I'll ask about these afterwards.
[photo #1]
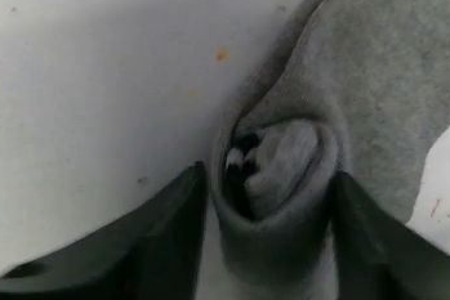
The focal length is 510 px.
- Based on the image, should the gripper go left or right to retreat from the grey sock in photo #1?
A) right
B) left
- B
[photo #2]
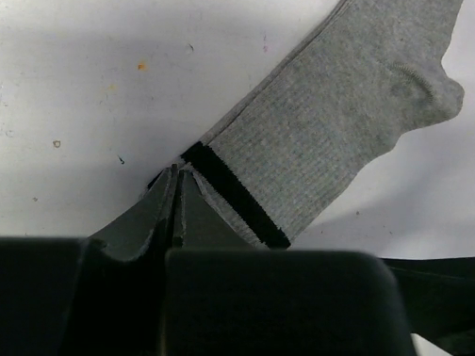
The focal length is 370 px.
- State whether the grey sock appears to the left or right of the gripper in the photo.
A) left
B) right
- B
